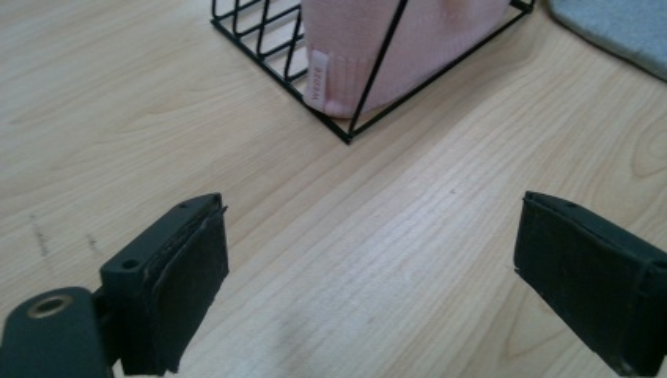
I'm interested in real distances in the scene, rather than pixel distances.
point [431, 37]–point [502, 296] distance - 145mm
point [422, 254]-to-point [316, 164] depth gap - 29mm
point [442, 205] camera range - 178mm
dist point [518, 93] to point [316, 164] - 138mm
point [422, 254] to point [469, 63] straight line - 145mm
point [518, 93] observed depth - 217mm
